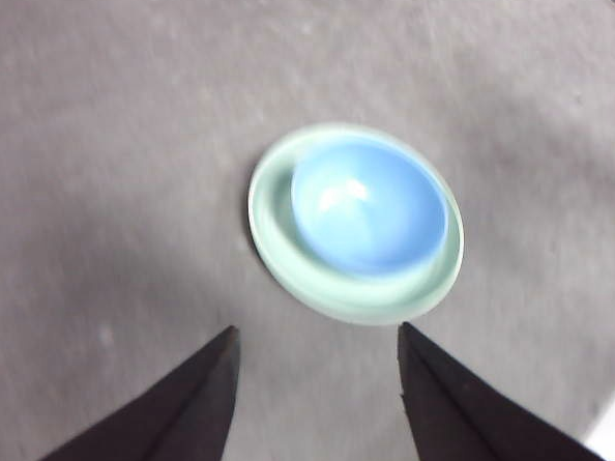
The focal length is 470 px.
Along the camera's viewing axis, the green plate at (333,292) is 39.7cm out.
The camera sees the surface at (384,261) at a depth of 40.8cm.
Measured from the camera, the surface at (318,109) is 50.5cm away.
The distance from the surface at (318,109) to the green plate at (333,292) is 21.3cm.
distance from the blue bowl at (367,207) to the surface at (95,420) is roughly 27.9cm
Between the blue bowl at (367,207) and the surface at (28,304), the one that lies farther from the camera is the blue bowl at (367,207).
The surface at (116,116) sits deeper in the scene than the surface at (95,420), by 12.1cm.
